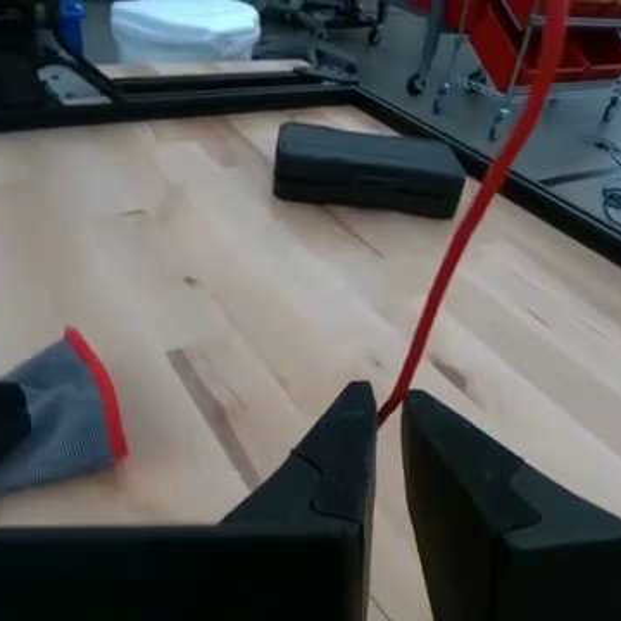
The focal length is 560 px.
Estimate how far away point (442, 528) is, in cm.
7.8
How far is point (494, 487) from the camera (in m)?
0.067
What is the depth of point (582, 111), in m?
3.629
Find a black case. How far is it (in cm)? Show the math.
Location: (397, 173)
Edge pixels: (277, 159), (463, 183)
Span in pixels = √((463 - 277)² + (183 - 159)²) = 188 px
Actual span ≈ 15.2 cm
Depth = focal length × actual span / span in pixels = 560 × 15.2 / 188 = 45.3 cm
